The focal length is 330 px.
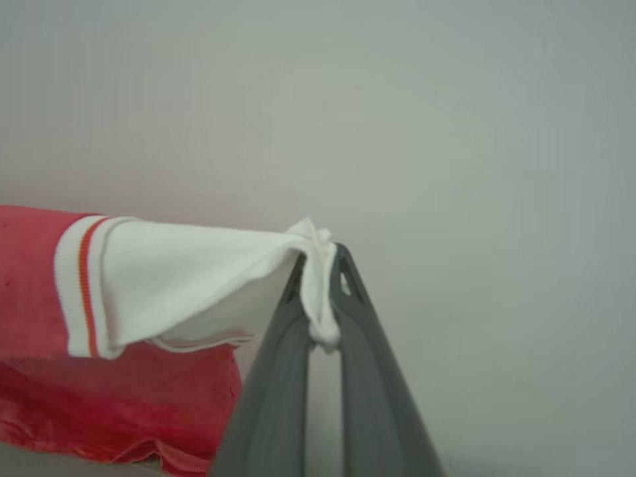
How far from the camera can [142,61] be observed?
0.215m

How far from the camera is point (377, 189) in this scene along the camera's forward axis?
242 mm

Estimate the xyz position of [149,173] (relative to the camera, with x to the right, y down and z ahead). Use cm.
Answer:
(-13.3, -5.1, 25.3)

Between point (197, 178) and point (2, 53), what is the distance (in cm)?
16.3

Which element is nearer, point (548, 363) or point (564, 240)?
point (564, 240)

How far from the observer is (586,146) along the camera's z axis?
0.700 feet

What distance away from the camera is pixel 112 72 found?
22.0 cm

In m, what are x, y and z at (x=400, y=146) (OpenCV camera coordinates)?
(0.058, -0.065, 0.225)

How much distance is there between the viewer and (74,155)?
9.91 inches

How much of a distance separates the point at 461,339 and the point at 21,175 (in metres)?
0.416

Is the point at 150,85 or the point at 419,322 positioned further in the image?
the point at 419,322

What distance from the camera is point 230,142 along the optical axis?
0.770 feet

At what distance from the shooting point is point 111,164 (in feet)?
0.828

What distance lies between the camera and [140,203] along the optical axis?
26.6 centimetres

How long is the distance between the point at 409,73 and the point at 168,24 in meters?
0.159

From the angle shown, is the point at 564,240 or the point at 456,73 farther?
the point at 564,240

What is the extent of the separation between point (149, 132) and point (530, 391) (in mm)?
430
